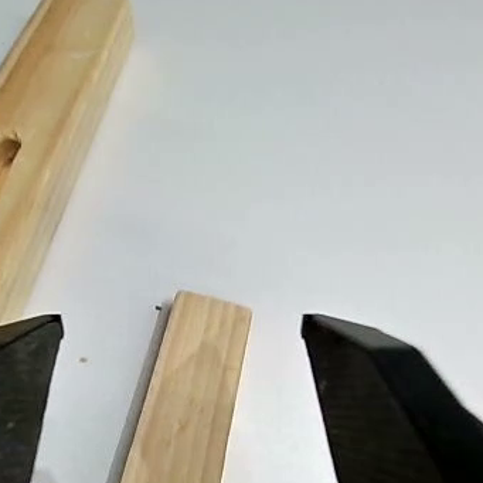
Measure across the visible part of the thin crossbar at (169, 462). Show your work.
Physical span ≈ 2.5 cm
Edge pixels: (127, 452), (221, 476)
Apparent span = √((221 − 127)² + (476 − 452)²) = 97 px
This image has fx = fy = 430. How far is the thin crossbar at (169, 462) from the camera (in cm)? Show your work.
Depth = focal length × physical span / apparent span = 430 × 2.5 / 97 = 11.1 cm
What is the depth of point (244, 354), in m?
0.13
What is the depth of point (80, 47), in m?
0.17
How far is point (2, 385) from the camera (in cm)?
7.4
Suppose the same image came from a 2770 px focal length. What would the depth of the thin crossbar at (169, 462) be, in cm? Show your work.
Depth = focal length × physical span / apparent span = 2770 × 2.5 / 97 = 71.4 cm
